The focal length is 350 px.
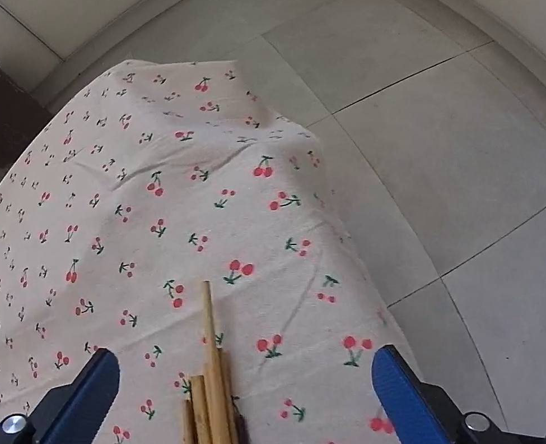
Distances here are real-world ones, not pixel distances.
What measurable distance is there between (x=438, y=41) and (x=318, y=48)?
0.766 ft

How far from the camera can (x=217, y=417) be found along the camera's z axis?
14.6cm

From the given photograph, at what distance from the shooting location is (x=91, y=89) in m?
0.31

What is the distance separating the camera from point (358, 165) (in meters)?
0.48

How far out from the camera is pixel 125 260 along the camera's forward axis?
0.694ft

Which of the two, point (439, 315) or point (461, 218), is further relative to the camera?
point (461, 218)

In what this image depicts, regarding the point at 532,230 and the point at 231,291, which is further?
the point at 532,230

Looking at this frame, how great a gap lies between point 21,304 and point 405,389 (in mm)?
291

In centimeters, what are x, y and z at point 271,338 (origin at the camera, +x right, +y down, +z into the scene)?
(0.0, 5.8, 16.6)

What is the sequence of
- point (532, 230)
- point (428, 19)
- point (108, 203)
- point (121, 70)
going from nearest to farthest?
point (108, 203)
point (121, 70)
point (532, 230)
point (428, 19)

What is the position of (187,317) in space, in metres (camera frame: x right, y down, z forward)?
(-0.048, 0.053, 0.184)

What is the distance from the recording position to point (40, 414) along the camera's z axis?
0.205 ft

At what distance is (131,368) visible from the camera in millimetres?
182

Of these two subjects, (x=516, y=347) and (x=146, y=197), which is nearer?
(x=146, y=197)

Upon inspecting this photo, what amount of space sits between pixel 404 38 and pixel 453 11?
0.530 feet

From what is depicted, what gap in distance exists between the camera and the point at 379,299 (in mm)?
174

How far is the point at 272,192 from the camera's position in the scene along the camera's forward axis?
0.659ft

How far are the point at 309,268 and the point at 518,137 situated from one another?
0.46 m

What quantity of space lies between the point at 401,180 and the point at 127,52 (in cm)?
83.7

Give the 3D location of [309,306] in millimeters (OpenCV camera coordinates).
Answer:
(18, 41, 166)

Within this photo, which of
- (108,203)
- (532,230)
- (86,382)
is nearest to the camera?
(86,382)

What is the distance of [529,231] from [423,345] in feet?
0.70

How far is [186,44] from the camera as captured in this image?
0.76m
